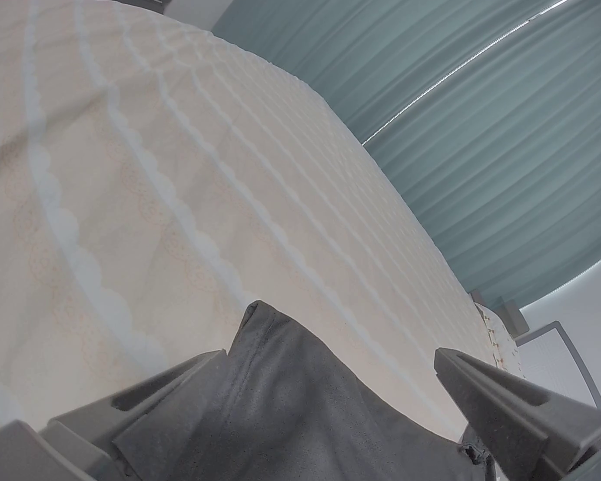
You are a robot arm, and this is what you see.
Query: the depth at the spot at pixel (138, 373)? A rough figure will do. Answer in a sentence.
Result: Judging by eye, the spot at pixel (138, 373) is 9 centimetres from the camera.
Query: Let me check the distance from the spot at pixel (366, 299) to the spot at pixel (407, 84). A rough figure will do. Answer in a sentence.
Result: The 3D distance between the spot at pixel (366, 299) and the spot at pixel (407, 84) comes to 140 centimetres.
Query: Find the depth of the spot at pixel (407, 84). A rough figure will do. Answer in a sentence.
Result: Measured from the camera, the spot at pixel (407, 84) is 108 centimetres away.
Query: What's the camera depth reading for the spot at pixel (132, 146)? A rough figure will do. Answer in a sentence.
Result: Seen from the camera, the spot at pixel (132, 146) lies at a depth of 15 centimetres.
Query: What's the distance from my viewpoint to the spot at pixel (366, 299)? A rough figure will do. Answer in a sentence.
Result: Relative to the camera, the spot at pixel (366, 299) sits at a depth of 28 centimetres.
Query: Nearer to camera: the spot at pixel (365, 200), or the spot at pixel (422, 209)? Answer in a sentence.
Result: Between the spot at pixel (365, 200) and the spot at pixel (422, 209), the one closer to the camera is the spot at pixel (365, 200).
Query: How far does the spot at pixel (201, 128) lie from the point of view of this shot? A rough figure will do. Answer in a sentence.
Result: Relative to the camera, the spot at pixel (201, 128) sits at a depth of 23 centimetres.
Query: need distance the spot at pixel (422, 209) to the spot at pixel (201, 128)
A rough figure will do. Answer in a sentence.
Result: The distance from the spot at pixel (422, 209) to the spot at pixel (201, 128) is 142 centimetres.
